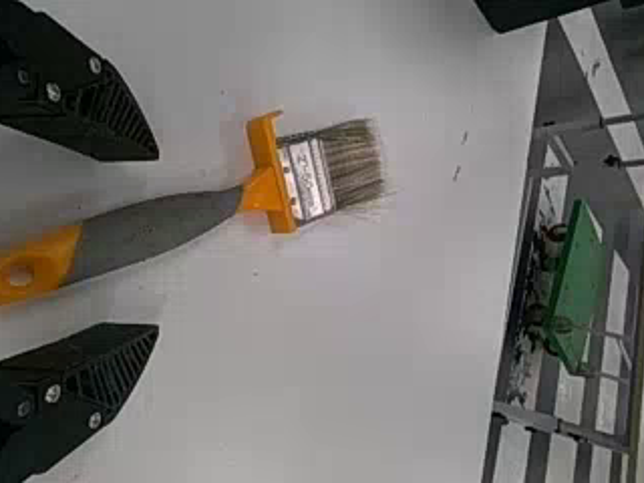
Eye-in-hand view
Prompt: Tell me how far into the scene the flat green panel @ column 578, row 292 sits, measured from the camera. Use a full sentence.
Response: The distance between the lens and the flat green panel @ column 578, row 292 is 246.1 centimeters.

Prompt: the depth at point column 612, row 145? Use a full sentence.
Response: In camera coordinates, point column 612, row 145 has a depth of 366.5 centimeters.

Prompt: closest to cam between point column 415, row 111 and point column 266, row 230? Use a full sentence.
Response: Comparing how far point column 415, row 111 and point column 266, row 230 are from the camera, the nearer is point column 266, row 230.

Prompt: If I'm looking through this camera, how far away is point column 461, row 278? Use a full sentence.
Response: Point column 461, row 278 is at a depth of 40.0 centimeters.

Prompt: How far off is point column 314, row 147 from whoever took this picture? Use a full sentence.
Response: Measured from the camera, point column 314, row 147 is 25.7 centimeters away.

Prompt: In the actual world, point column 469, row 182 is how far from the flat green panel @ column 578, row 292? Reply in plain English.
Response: Straight-line distance, point column 469, row 182 to the flat green panel @ column 578, row 292: 243.3 centimeters.

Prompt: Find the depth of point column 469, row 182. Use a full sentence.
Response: The distance between the lens and point column 469, row 182 is 41.1 centimeters.

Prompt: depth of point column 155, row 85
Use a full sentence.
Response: Along the camera's viewing axis, point column 155, row 85 is 20.1 centimeters out.

